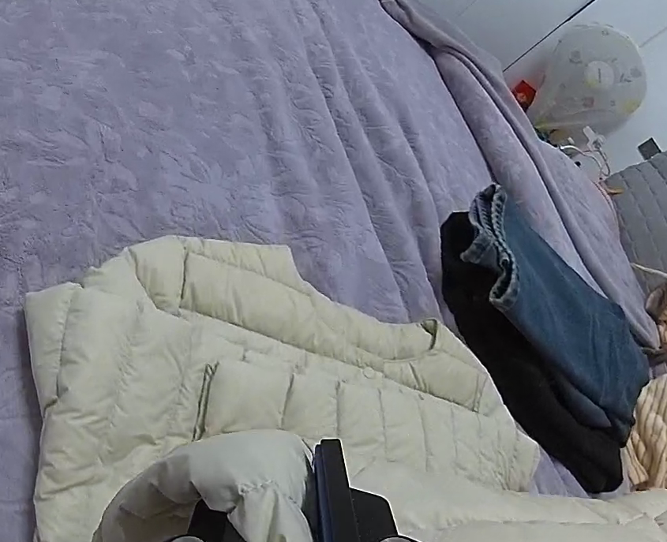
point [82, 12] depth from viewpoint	0.397 m
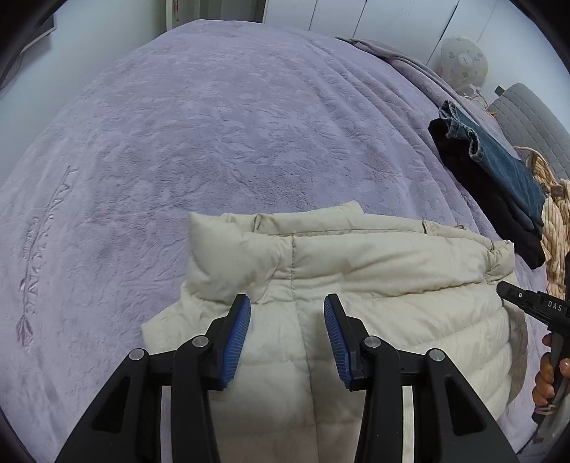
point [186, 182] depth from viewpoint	0.185 m
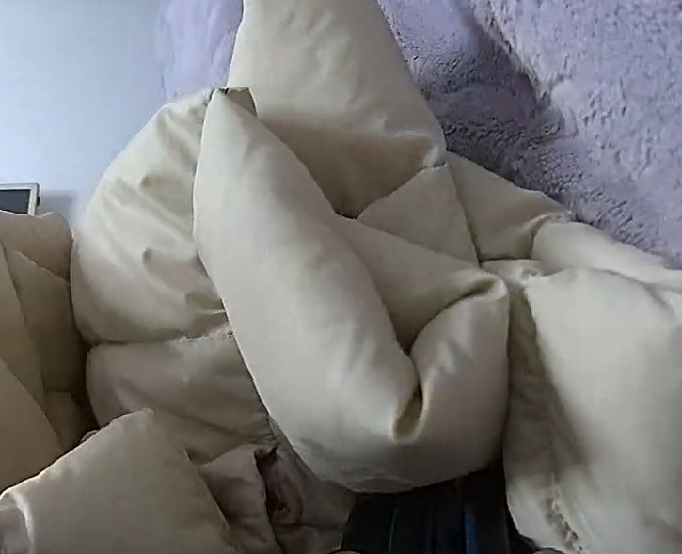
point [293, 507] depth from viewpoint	0.104 m
